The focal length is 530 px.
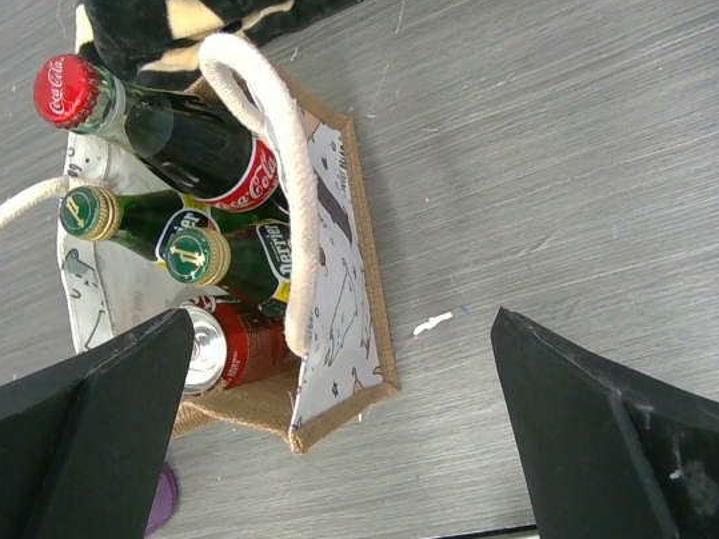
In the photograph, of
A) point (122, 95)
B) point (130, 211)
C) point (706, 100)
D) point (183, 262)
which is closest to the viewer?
point (122, 95)

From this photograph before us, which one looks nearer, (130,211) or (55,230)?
(130,211)

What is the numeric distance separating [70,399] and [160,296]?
284mm

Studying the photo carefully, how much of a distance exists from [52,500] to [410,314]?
0.326m

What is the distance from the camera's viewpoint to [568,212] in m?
0.364

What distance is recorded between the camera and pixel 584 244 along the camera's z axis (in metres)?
0.361

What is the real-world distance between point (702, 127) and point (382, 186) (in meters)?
0.217

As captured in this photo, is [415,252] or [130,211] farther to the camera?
[415,252]

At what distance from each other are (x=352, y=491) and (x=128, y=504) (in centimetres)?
32.3

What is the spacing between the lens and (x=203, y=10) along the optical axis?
41.0cm

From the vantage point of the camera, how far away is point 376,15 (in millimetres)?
409

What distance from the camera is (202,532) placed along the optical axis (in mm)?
442

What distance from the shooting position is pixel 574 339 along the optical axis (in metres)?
0.362

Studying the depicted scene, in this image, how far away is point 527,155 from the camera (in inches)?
14.69

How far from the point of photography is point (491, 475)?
1.231 ft

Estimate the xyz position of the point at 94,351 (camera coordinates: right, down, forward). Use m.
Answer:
(-0.055, 0.017, 0.108)

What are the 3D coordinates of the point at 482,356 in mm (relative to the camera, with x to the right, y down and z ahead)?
(88, 62, 379)

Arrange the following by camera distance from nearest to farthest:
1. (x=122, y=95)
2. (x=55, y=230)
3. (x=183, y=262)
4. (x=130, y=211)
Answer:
(x=122, y=95) < (x=183, y=262) < (x=130, y=211) < (x=55, y=230)

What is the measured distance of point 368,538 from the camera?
1.312 ft

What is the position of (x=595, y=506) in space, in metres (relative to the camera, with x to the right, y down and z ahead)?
(0.040, 0.040, 0.089)

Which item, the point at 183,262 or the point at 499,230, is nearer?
the point at 183,262

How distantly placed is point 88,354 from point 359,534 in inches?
13.93

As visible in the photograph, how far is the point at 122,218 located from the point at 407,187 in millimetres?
209
